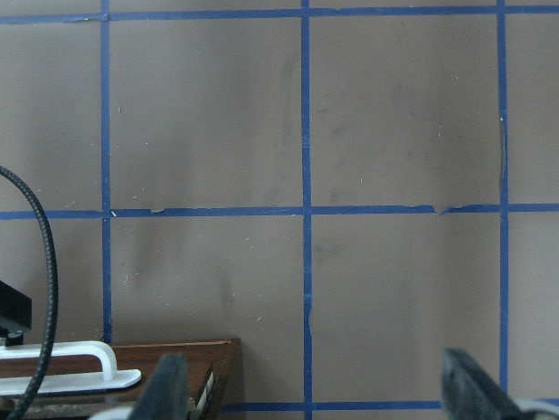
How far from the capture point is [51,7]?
507mm

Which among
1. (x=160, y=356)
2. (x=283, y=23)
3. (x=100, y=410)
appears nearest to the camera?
(x=100, y=410)

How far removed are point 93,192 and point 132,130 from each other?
0.089 metres

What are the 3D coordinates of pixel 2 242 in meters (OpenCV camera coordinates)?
(-0.340, 0.039, 0.513)

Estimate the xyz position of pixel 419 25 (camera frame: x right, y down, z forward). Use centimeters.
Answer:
(16.8, -22.1, 50.4)

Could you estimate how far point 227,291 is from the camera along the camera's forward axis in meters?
0.512

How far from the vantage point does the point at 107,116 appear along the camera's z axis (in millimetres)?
509

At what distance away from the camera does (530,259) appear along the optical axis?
0.509 meters

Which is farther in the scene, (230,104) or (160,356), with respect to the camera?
(230,104)

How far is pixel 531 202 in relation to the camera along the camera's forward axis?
0.508 m

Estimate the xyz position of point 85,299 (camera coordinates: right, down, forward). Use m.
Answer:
(-0.237, 0.109, 0.513)

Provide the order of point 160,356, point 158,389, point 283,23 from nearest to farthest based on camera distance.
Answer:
1. point 158,389
2. point 160,356
3. point 283,23

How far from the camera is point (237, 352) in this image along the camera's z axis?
20.21 inches

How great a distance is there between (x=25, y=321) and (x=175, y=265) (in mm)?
177

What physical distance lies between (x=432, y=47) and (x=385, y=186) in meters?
0.176

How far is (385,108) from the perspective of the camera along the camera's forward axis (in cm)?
50.7

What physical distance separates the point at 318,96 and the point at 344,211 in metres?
0.142

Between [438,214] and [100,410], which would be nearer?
[100,410]

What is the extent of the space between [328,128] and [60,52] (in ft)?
1.111

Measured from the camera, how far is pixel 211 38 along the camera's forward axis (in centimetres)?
50.6

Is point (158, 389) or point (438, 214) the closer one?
point (158, 389)

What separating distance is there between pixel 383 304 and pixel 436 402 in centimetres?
13.7

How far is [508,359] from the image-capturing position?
20.13 inches
